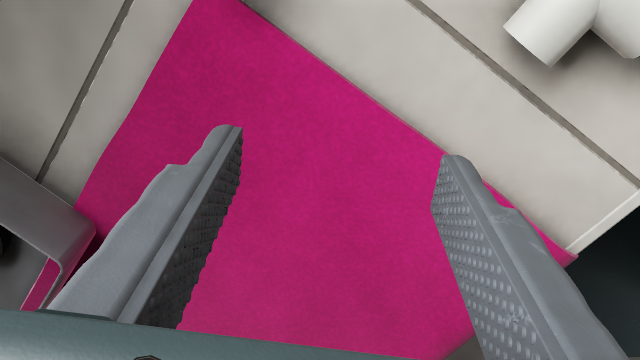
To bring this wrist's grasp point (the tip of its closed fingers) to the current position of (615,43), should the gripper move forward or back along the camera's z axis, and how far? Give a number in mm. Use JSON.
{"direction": "forward", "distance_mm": 44}

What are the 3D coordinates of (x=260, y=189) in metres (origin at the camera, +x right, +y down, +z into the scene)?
(-0.038, 0.006, 0.341)

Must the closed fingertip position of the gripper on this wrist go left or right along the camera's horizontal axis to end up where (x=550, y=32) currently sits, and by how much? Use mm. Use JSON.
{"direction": "right", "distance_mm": 99}

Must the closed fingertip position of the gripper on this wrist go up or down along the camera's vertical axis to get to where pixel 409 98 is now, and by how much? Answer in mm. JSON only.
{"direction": "up", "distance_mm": 42}

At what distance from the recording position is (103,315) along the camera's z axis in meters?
0.094

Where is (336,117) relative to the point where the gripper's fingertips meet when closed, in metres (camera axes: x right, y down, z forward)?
(0.002, -0.032, 0.102)

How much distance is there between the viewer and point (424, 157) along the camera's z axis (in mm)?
312

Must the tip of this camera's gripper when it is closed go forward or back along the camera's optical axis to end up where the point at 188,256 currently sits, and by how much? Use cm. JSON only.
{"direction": "back", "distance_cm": 7.9}

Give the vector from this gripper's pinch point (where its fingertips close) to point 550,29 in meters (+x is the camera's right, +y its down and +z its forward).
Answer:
(0.099, -0.065, 0.038)

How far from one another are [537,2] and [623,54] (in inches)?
2.02

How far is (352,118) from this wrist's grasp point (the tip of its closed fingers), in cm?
10.6

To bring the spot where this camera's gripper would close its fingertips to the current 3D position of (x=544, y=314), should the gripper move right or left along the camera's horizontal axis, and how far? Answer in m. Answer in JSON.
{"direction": "right", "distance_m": 0.040}

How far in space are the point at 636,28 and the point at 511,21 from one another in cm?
5.4

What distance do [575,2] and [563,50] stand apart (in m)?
0.023

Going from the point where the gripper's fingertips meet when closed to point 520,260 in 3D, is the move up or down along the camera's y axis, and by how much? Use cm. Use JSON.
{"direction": "down", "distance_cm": 2.4}

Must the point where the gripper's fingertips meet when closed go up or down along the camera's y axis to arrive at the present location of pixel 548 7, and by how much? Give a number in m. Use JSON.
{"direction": "up", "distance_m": 0.075}

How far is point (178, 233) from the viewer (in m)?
0.124

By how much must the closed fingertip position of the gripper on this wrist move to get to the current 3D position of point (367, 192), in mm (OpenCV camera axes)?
(22, 12, 122)

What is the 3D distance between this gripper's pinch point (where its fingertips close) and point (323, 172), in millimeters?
121

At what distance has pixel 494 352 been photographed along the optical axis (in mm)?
126
